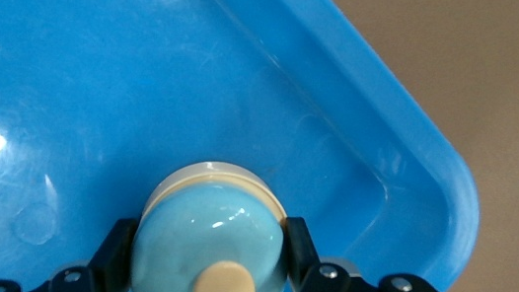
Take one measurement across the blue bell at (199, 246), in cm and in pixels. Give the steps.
Actual size: about 5.5 cm
Opposite edges: (133, 246), (284, 246)
Size in pixels = 284 - 133 = 151 px
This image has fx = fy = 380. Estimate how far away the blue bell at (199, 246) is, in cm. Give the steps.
Depth = focal length * actual size / size in pixels = 380 * 5.5 / 151 = 13.8 cm
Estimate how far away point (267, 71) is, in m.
0.162
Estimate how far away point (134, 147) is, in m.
0.154
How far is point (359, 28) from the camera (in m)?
0.172
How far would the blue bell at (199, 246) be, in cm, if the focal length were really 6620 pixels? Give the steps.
Depth = focal length * actual size / size in pixels = 6620 * 5.5 / 151 = 241.1 cm
